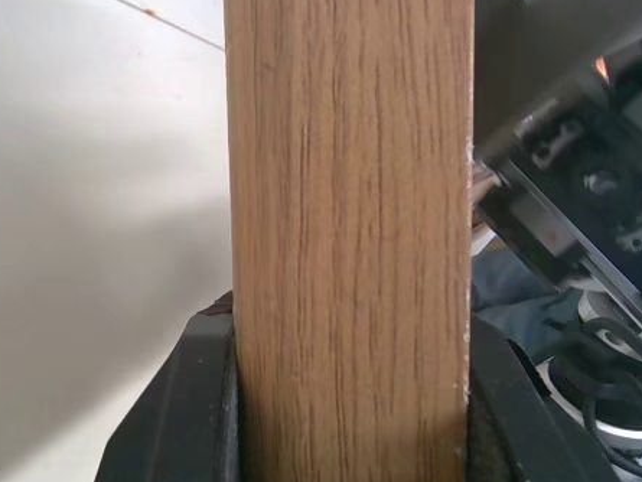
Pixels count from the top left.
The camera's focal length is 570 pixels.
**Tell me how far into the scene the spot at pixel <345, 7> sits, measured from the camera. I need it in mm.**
Somewhere near 69 mm.

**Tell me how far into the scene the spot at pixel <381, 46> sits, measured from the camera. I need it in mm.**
Somewhere near 68 mm.

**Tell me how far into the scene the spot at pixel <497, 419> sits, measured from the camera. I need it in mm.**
Somewhere near 64 mm.

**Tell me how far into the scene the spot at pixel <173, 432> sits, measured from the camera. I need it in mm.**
Somewhere near 60 mm.

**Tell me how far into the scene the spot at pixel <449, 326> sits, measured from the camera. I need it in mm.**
Somewhere near 65 mm.

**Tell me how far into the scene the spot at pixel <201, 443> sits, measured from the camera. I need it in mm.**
Somewhere near 59 mm.

